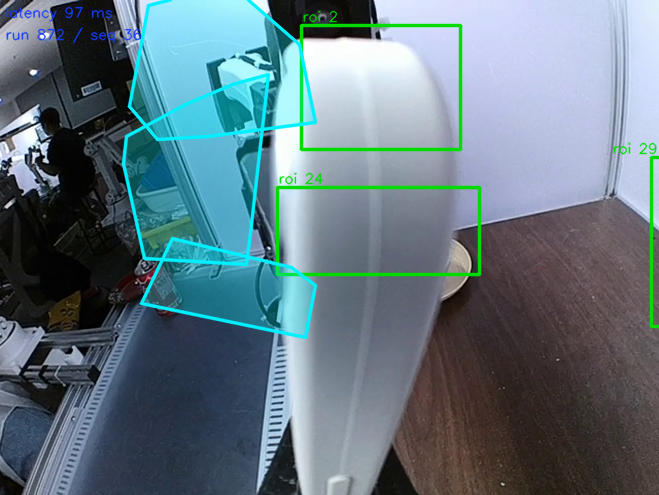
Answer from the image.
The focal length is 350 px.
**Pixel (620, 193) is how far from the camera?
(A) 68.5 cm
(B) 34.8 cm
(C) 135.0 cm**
(A)

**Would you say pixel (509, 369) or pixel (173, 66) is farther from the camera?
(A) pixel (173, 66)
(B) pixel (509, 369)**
(A)

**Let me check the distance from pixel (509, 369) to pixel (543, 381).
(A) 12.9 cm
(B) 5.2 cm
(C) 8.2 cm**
(B)

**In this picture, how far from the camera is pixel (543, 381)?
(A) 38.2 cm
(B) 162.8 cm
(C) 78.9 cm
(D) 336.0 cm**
(A)

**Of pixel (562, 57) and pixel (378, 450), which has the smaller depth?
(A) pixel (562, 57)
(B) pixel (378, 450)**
(B)

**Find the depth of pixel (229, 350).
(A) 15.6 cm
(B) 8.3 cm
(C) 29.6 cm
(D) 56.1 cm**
(D)

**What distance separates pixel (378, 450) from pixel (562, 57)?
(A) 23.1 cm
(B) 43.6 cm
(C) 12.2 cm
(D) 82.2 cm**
(D)

